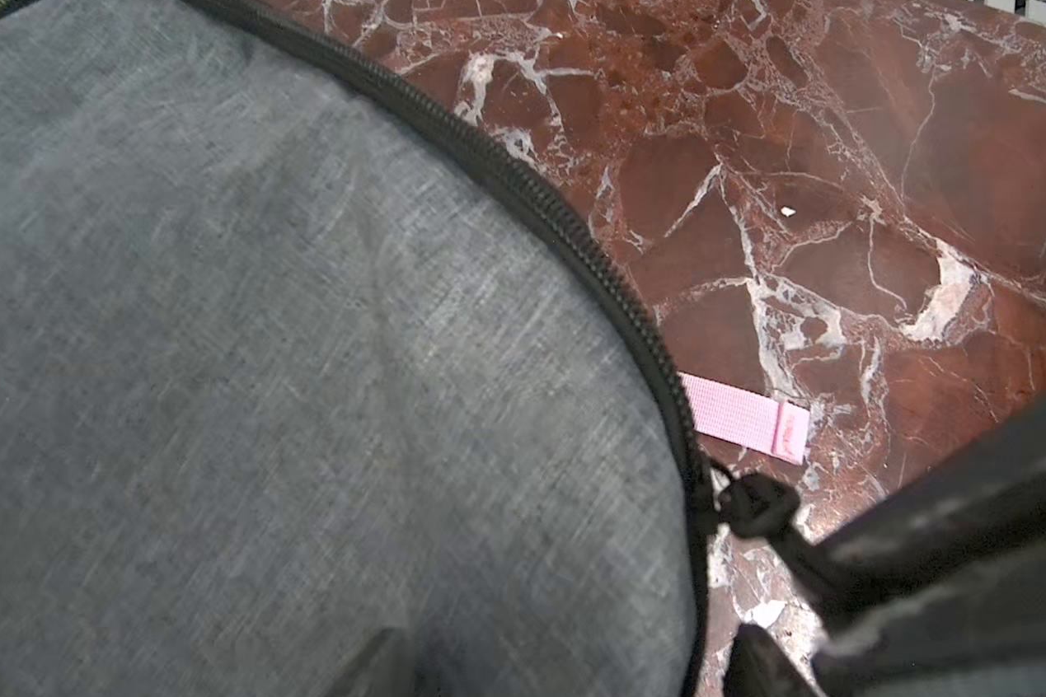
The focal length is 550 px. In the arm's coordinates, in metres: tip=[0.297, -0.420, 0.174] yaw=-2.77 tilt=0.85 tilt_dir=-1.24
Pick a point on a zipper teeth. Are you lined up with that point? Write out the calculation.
Zipper teeth: pixel (532, 190)
Where the gripper would land if it went straight down: (552, 605)
Error right in the image ≈ -0.008 m
Error up in the image ≈ 0.074 m
Image right, in the arm's axes = (cos(yaw), sin(yaw)) = (cos(-2.77), sin(-2.77)) = (-0.932, -0.363)
Image up, in the arm's axes = (-sin(yaw), cos(yaw)) = (0.363, -0.932)
Move = error right * image right + error up * image up = -0.008 * (-0.932, -0.363) + 0.074 * (0.363, -0.932) = (0.034, -0.066) m
Target = tip + move = (0.297, -0.420) + (0.034, -0.066) = (0.331, -0.486) m
Distance to move = sqrt(0.034^2 + (-0.066)^2) = 0.074 m
Lined up (within 0.02 m)? 0.074 >= 0.02, so no
